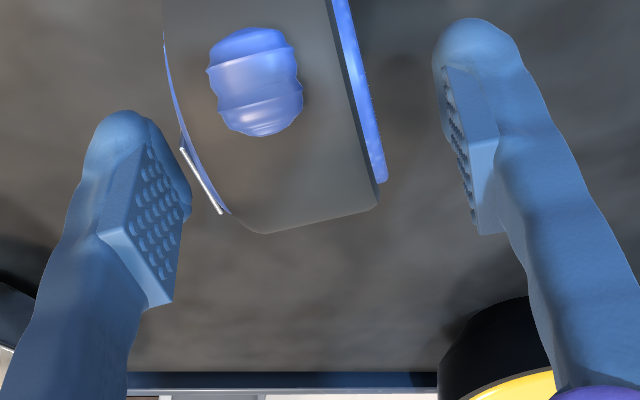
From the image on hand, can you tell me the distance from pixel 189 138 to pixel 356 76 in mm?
35

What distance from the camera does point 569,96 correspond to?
0.194m

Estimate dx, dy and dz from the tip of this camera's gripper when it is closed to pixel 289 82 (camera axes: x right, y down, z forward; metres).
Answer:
(-0.001, -0.003, -0.034)

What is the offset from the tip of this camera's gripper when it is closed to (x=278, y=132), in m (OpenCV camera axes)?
(-0.004, 0.005, -0.028)

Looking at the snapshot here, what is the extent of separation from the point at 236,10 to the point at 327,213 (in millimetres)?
48

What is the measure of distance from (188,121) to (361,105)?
0.108 ft

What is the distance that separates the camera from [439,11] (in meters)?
0.165

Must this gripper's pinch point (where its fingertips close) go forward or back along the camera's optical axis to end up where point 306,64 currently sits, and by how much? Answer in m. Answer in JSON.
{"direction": "back", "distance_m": 0.032}

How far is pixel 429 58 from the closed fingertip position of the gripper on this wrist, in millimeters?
62

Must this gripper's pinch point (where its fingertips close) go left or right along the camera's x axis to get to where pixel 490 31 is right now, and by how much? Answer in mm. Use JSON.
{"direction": "right", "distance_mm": 38}

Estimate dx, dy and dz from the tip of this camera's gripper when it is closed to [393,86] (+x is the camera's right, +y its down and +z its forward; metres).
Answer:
(0.027, -0.019, 0.050)

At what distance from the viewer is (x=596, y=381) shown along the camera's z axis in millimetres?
63

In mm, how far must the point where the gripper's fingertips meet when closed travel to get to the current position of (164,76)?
61

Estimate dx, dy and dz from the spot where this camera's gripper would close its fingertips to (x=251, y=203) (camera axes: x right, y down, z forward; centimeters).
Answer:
(-1.0, 1.8, -1.6)

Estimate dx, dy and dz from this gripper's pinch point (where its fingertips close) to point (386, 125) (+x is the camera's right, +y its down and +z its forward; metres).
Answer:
(0.027, -0.008, 0.062)

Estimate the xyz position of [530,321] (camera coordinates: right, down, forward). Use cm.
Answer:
(9.6, 5.5, 26.4)

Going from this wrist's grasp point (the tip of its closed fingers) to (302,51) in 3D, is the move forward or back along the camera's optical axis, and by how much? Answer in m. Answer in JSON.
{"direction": "back", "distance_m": 0.033}

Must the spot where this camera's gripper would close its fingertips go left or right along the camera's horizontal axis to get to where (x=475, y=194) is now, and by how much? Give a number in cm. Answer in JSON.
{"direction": "right", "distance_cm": 3.1}

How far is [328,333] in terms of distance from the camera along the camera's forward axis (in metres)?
0.304

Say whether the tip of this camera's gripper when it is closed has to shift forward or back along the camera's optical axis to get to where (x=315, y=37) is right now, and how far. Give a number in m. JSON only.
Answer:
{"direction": "back", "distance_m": 0.033}
